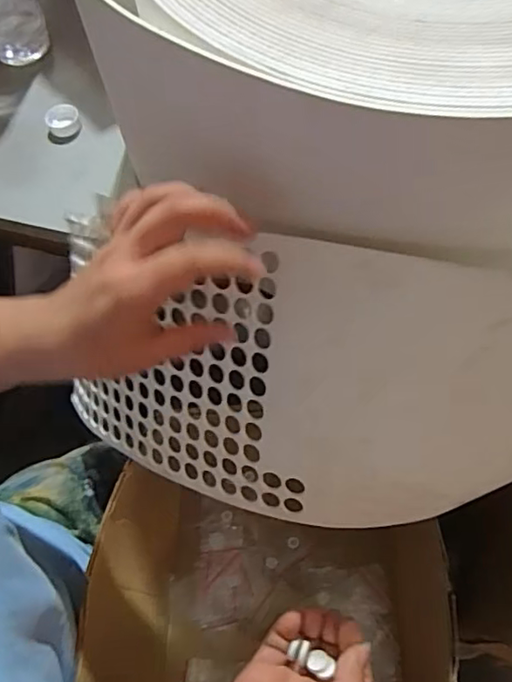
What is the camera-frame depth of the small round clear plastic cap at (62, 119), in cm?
54.2
